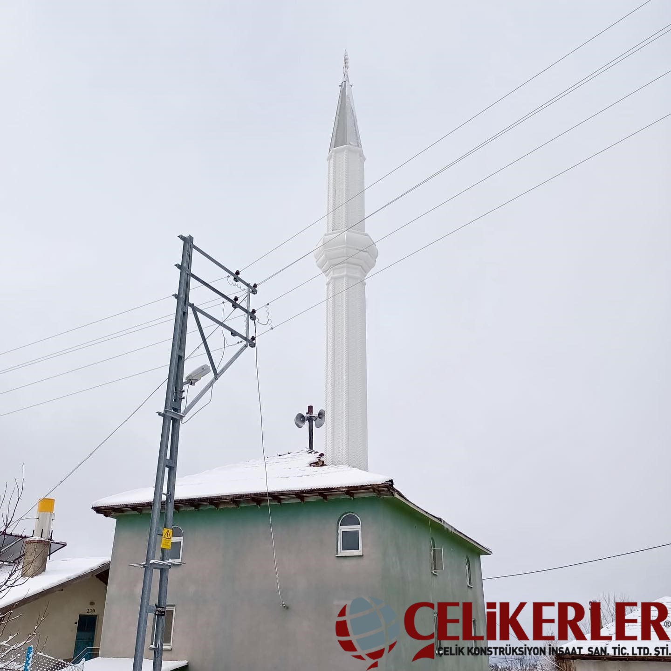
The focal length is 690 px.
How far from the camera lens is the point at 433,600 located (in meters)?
19.4

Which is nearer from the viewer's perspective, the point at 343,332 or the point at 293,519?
the point at 293,519

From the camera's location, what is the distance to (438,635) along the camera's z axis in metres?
19.4

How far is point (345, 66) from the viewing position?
31.4 metres

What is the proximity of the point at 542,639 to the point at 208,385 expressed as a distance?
13088 mm

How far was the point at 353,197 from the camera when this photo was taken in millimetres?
27156

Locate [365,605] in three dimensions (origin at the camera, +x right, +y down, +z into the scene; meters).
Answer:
(0.69, 6.34, 16.14)

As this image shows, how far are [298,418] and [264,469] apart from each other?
17.8ft

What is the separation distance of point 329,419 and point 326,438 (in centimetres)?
69

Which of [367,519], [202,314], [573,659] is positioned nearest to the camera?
[202,314]

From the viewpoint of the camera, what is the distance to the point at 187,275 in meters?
13.5

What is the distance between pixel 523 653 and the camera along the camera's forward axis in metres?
20.0

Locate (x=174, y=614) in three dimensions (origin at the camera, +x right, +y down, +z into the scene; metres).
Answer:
(-4.27, 7.40, 18.23)

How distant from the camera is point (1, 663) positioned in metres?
14.0

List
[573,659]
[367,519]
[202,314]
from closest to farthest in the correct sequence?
[202,314], [367,519], [573,659]

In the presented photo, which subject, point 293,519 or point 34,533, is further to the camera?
point 34,533

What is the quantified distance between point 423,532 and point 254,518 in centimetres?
494

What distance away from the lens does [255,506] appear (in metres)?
18.3

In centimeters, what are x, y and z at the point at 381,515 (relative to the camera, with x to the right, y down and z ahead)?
(113, 439, 1675)

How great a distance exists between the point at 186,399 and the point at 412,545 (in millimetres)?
8558

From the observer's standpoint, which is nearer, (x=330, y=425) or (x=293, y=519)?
(x=293, y=519)

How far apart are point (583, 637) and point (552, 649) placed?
1.55m

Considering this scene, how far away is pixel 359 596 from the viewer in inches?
640
